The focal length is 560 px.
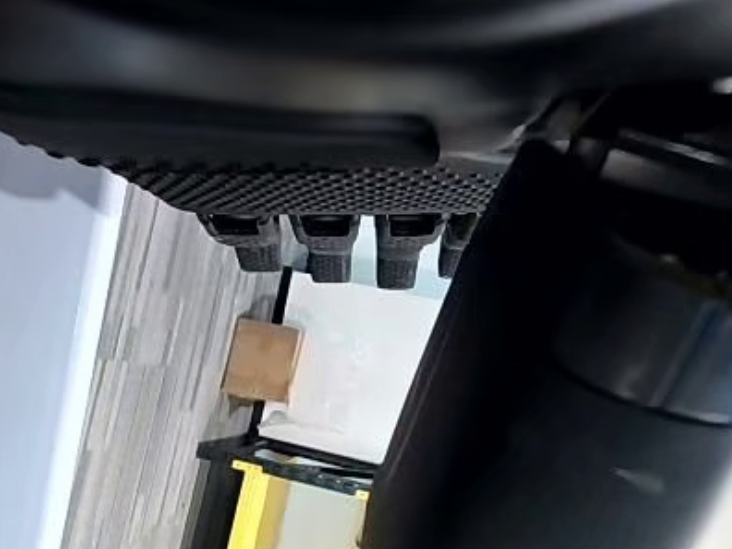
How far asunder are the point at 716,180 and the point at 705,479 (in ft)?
0.095

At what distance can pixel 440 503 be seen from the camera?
2.38 inches

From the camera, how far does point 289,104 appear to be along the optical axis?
0.055m

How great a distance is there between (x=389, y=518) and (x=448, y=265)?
0.100m

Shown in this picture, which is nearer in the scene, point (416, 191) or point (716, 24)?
point (716, 24)

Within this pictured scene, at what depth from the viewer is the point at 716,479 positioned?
54mm

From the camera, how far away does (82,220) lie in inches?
10.82

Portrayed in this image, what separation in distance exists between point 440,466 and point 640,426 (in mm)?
21

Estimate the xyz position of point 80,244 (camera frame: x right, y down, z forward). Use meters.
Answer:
(-0.138, -0.013, 0.274)

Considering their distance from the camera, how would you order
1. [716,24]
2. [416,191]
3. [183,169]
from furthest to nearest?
[416,191] → [183,169] → [716,24]

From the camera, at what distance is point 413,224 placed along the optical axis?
13.9 centimetres

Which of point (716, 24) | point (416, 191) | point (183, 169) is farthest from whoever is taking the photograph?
point (416, 191)

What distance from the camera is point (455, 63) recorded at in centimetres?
5.0

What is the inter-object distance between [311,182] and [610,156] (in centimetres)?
5.1

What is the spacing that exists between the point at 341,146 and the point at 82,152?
0.031m

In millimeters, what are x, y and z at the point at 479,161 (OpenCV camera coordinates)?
(14, -14, 70)

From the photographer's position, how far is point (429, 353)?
0.068 meters

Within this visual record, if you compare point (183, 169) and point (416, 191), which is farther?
point (416, 191)

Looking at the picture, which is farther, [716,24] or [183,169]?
[183,169]

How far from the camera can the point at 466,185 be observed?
0.299 feet

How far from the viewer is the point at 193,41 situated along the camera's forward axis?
0.166 feet

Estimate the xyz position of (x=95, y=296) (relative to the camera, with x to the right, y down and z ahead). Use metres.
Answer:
(-0.135, 0.012, 0.280)
